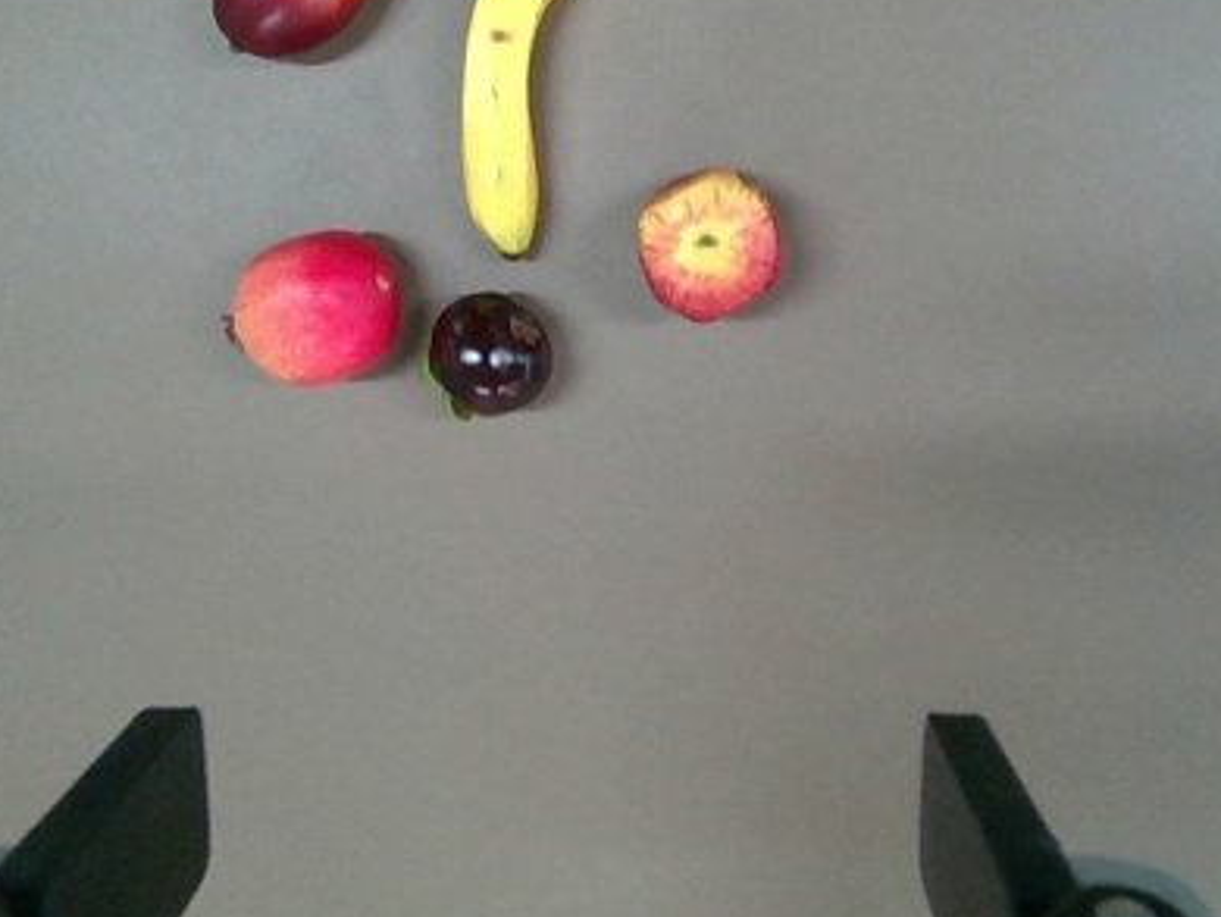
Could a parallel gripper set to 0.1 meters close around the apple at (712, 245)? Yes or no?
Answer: Yes
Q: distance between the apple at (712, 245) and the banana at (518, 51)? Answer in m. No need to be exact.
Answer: Close to 0.13 meters.
